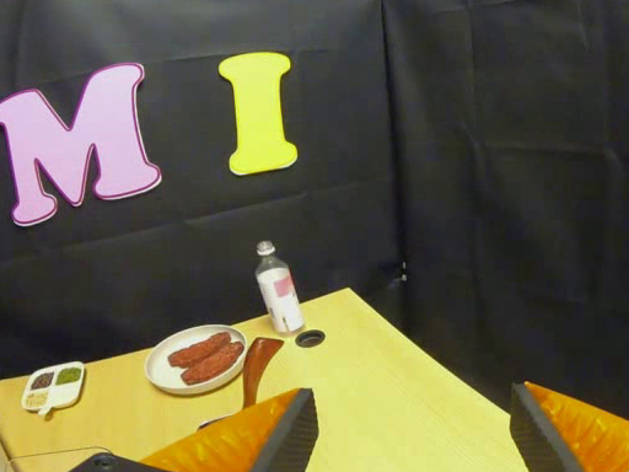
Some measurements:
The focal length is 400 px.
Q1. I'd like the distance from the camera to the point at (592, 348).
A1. 663 mm, roughly.

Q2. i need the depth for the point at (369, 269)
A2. Approximately 1089 mm.

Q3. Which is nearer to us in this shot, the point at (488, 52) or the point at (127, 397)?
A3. Should be the point at (127, 397).

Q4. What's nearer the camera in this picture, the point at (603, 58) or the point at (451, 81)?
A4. That's the point at (603, 58).

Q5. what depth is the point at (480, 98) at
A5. Around 777 mm.

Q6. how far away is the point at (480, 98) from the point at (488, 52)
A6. Just about 126 mm.

